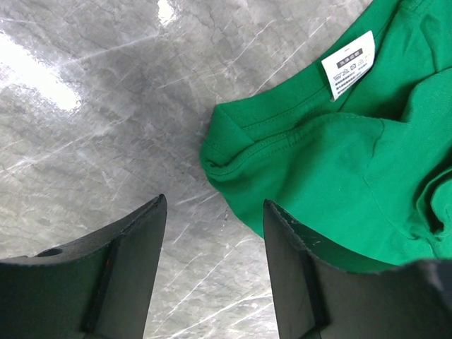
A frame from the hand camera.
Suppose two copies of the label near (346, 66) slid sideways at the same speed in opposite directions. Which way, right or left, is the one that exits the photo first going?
right
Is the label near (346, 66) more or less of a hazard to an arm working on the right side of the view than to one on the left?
more
